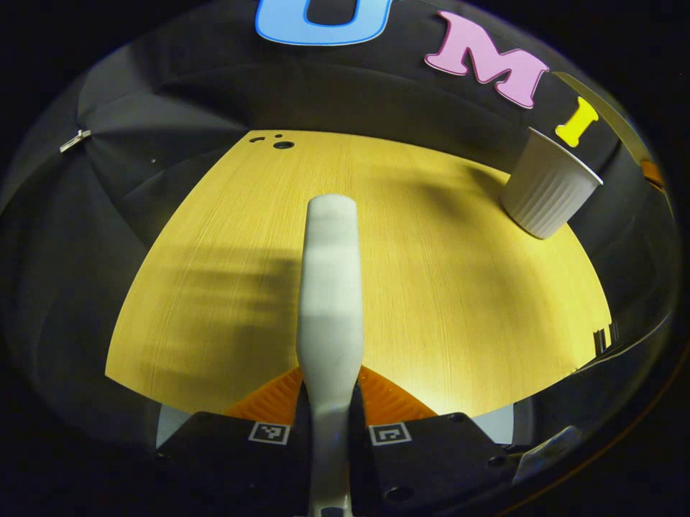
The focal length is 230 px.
1. For this image, determine the depth of the wooden table near <428, 301>. No need to be exact. Spell it out.
twenty-eight centimetres
2. I want to know how far pixel <330, 105> is from the camera. No need to be exact. Spell it out.
fifty-one centimetres
3. How far is the white broom near <331, 287> from where the picture was taken? No need to be exact. Spell it out.
twelve centimetres
4. Check which of pixel <311, 386> and pixel <364, 190> is farther from the camera.
pixel <364, 190>
5. Could you check which is nearer to the camera, pixel <154, 346> or pixel <419, 110>?
pixel <154, 346>
